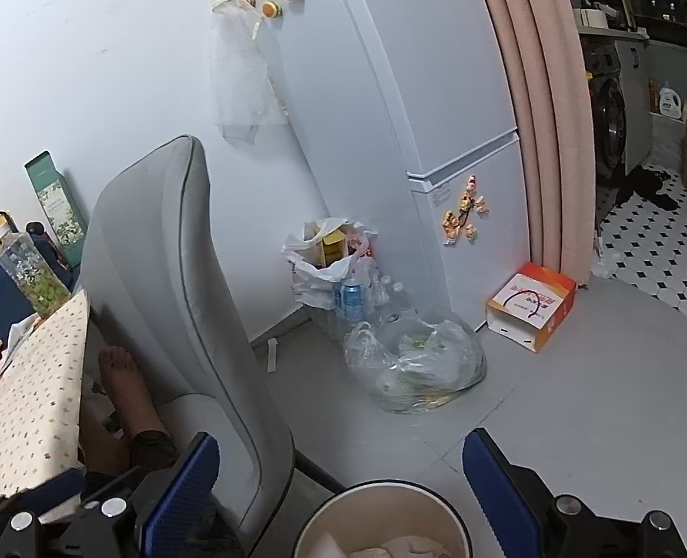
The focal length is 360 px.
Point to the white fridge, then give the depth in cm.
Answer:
[428,109], 74.1 cm

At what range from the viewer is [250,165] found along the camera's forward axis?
1129mm

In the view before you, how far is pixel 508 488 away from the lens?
76 millimetres

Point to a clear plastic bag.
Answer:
[416, 365]

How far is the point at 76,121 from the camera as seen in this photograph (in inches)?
30.74

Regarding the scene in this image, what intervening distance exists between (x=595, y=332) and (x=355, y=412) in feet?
2.73

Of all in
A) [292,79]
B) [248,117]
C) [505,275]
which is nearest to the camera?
[292,79]

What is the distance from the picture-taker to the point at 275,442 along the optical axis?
49.4 centimetres

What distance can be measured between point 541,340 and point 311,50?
104.4 cm

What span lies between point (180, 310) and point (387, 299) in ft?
2.58

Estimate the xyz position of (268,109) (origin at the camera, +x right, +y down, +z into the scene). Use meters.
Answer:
(-0.230, -0.541, 1.033)

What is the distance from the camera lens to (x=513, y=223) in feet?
3.48

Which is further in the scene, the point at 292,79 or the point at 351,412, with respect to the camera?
the point at 351,412

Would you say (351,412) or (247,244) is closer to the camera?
(351,412)

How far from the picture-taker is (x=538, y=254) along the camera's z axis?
1157mm

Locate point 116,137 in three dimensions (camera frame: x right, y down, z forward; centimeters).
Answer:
(-66.5, -45.5, 86.9)

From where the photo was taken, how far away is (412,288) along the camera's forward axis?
1.13 m

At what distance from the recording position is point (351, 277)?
3.391 feet

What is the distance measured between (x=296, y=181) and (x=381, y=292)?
1.623 ft

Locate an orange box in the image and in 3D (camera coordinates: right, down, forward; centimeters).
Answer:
(530, 306), at (58.0, 6.7, 101.2)
